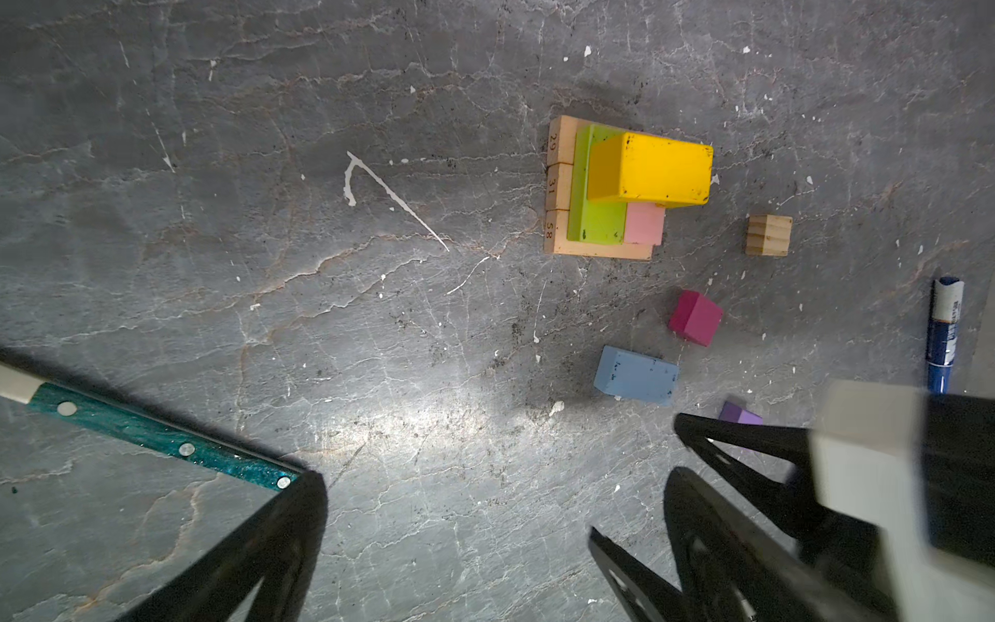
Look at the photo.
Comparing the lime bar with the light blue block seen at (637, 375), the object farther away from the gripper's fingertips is the light blue block.
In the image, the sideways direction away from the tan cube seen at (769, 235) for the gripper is left.
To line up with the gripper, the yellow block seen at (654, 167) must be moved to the left in this image.
